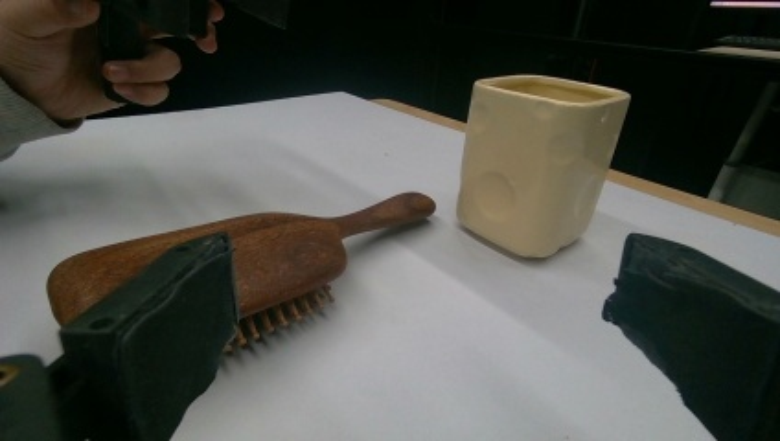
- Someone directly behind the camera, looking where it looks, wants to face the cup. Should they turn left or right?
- right
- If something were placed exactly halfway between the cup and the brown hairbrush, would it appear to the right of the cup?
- no
